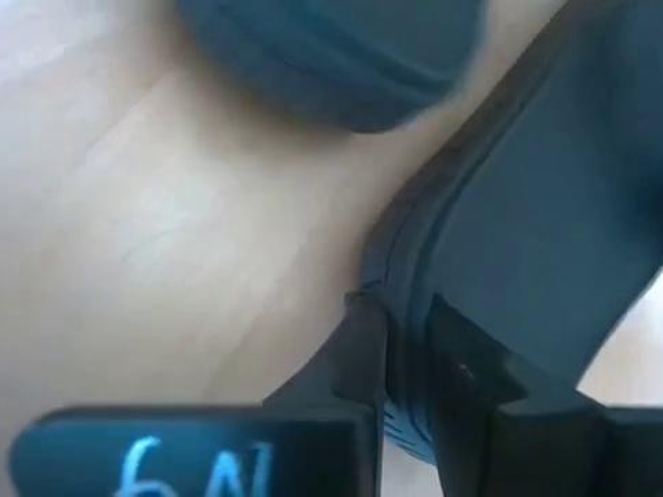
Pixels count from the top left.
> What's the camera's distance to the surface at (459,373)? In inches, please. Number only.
2.8
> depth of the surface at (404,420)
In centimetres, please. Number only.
9.6
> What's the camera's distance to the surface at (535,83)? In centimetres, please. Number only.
13.1
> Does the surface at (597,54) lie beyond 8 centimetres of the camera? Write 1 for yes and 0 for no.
1
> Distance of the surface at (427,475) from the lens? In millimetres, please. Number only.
123
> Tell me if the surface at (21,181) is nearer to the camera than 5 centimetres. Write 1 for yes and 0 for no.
0
